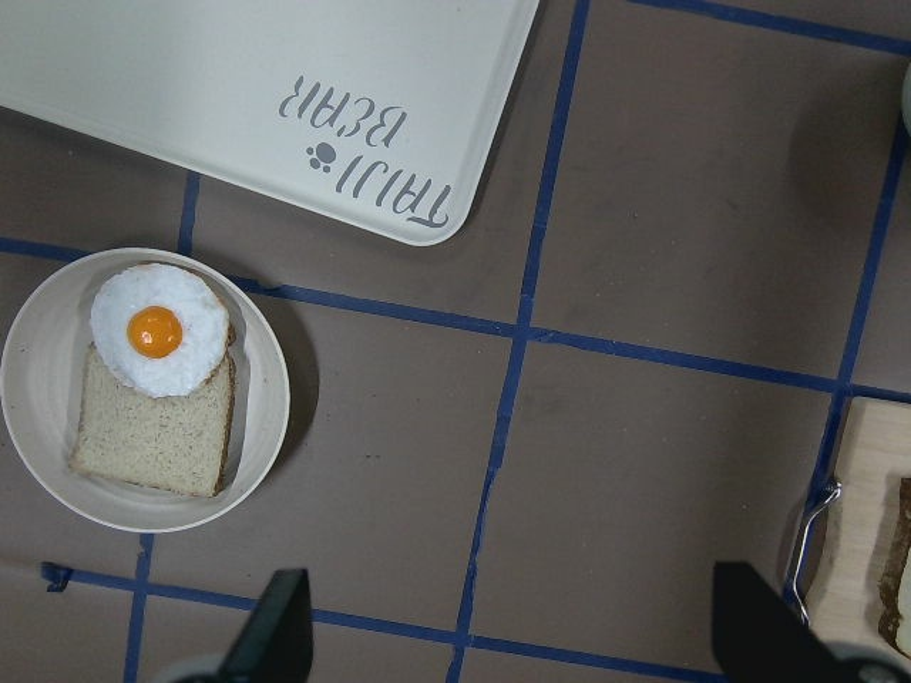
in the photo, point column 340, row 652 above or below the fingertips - below
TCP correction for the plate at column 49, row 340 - 0.30 m to the left, then 0.02 m up
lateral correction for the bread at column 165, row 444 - left
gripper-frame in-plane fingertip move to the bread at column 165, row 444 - 0.22 m to the left, then 0.05 m down
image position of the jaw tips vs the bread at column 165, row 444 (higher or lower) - lower
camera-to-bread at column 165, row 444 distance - 0.47 m
